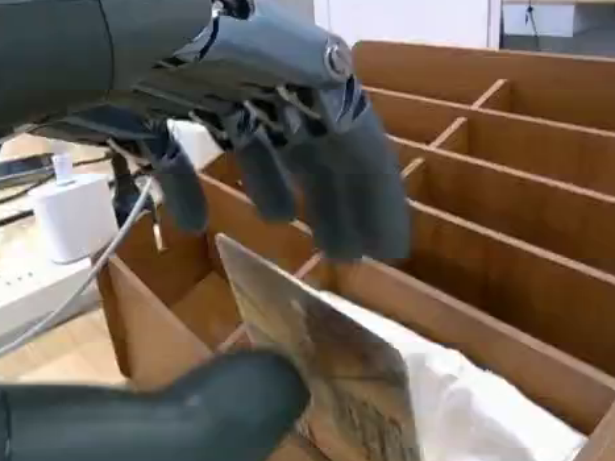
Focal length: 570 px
depth from camera for the spot at pixel (88,239)
Reply in plain English.
The depth of the spot at pixel (88,239) is 0.326 metres.
From the camera's point of view, is the spot at pixel (610,92) or the spot at pixel (154,237) farther away? Reply in plain English.
Of the spot at pixel (154,237) and the spot at pixel (610,92), the camera is farther from the spot at pixel (154,237).
Check if the spot at pixel (250,233) is closer to camera than the spot at pixel (502,304).
No
What's the z-distance of the spot at pixel (192,254) from the camera? Reply in plain English.
The z-distance from the camera to the spot at pixel (192,254) is 0.271 metres.
What is the direct line distance between the spot at pixel (502,304) and the spot at pixel (347,28)? Reply in plain English.
A straight line from the spot at pixel (502,304) to the spot at pixel (347,28) would be 0.283 metres long.
Distance from the spot at pixel (610,92) to the spot at pixel (250,233)? Reply in plain English.
The segment joining the spot at pixel (250,233) and the spot at pixel (610,92) has a length of 0.144 metres.
Quick one: depth of the spot at pixel (347,28)? Reply in plain English.
From the viewpoint of this photo, the spot at pixel (347,28) is 0.395 metres away.
